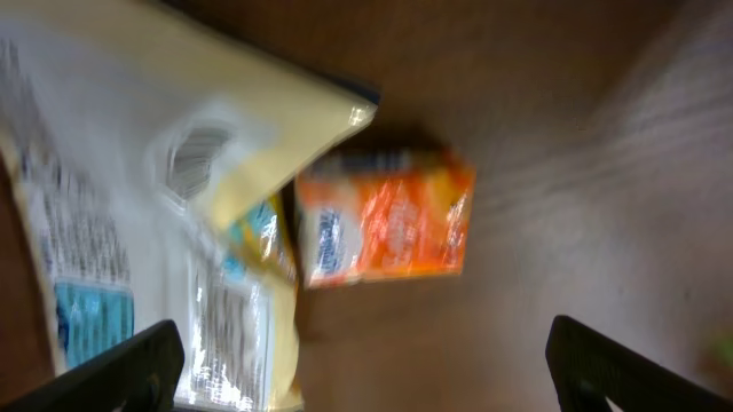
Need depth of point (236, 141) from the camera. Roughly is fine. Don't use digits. eleven centimetres
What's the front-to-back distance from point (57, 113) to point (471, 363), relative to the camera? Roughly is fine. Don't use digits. sixteen centimetres
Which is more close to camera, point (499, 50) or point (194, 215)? point (194, 215)
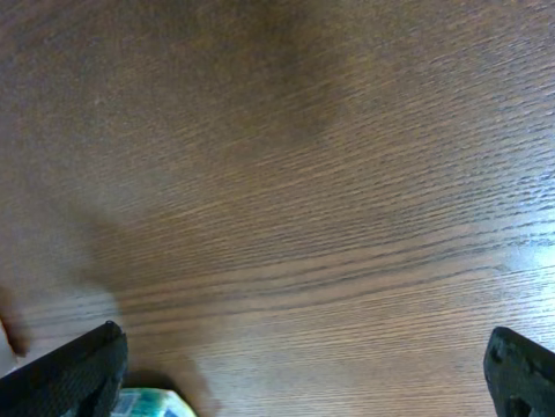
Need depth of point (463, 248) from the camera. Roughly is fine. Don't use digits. sixteen centimetres
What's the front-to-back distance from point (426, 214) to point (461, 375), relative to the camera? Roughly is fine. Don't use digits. three centimetres
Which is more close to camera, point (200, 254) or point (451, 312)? point (451, 312)
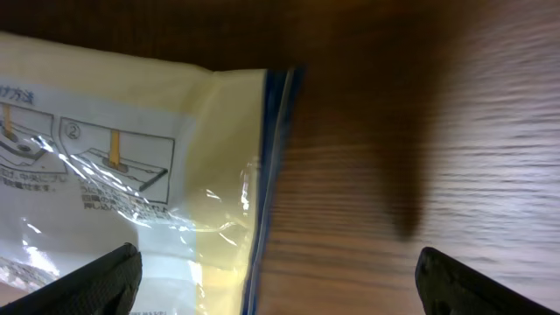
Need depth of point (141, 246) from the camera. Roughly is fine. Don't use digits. twelve centimetres
